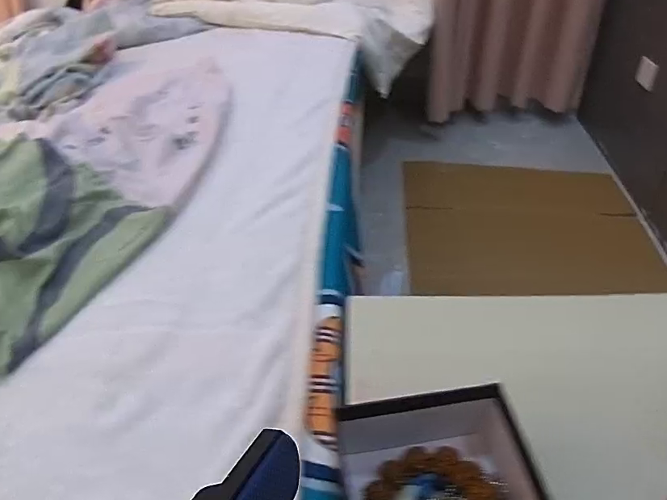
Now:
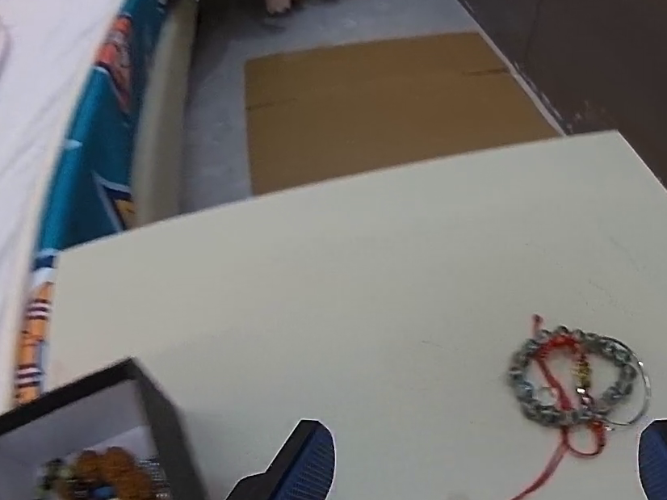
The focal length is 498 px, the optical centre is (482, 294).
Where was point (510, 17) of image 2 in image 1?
[643, 166]
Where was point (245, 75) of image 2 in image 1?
[403, 175]
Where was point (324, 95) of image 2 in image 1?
[476, 210]
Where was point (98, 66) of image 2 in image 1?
[340, 144]
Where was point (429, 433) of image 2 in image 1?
[652, 469]
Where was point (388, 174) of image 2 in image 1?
[614, 298]
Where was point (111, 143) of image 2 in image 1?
[350, 215]
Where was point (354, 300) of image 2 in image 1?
[602, 380]
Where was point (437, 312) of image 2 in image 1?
[654, 395]
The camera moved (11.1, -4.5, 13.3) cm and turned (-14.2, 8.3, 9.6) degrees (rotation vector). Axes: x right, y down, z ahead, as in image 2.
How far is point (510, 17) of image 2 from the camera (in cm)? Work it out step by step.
In image 1: (643, 166)
Lens distortion: too large to triangulate
Depth by eye: about 117.6 cm
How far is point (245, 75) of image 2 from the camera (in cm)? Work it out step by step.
In image 1: (403, 175)
Lens distortion: too large to triangulate
Depth by eye: about 107.7 cm
